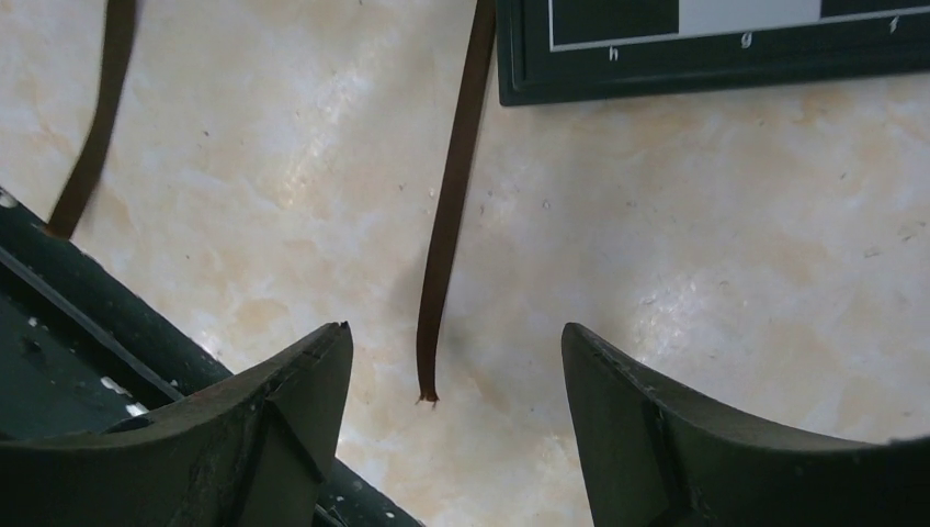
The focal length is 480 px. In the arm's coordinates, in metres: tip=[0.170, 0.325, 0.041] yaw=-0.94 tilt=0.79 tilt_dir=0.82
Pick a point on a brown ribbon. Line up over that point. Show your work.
Brown ribbon: at (440, 257)
Going straight down, the gripper lands at: (468, 314)
Error right in the picture ≈ -0.010 m
Error up in the picture ≈ 0.021 m
Picture right, in the arm's axes = (cos(yaw), sin(yaw)) = (cos(-0.94), sin(-0.94)) = (0.590, -0.808)
Picture up, in the arm's axes = (-sin(yaw), cos(yaw)) = (0.808, 0.590)
Move = error right * picture right + error up * picture up = -0.010 * (0.590, -0.808) + 0.021 * (0.808, 0.590) = (0.011, 0.020) m
Target = tip + move = (0.170, 0.325) + (0.011, 0.020) = (0.181, 0.345) m
Distance to move = sqrt(0.011^2 + 0.020^2) = 0.023 m
Already lined up (within 0.02 m)? 0.023 >= 0.02, so no
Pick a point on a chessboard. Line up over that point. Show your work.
Chessboard: at (582, 48)
Going straight down, the gripper lands at: (468, 314)
Error right in the picture ≈ 0.038 m
Error up in the picture ≈ 0.085 m
Picture right, in the arm's axes = (cos(yaw), sin(yaw)) = (cos(-0.94), sin(-0.94)) = (0.590, -0.808)
Picture up, in the arm's axes = (-sin(yaw), cos(yaw)) = (0.808, 0.590)
Move = error right * picture right + error up * picture up = 0.038 * (0.590, -0.808) + 0.085 * (0.808, 0.590) = (0.091, 0.019) m
Target = tip + move = (0.170, 0.325) + (0.091, 0.019) = (0.261, 0.344) m
Distance to move = sqrt(0.091^2 + 0.019^2) = 0.093 m
Already lined up (within 0.02 m)? 0.093 >= 0.02, so no
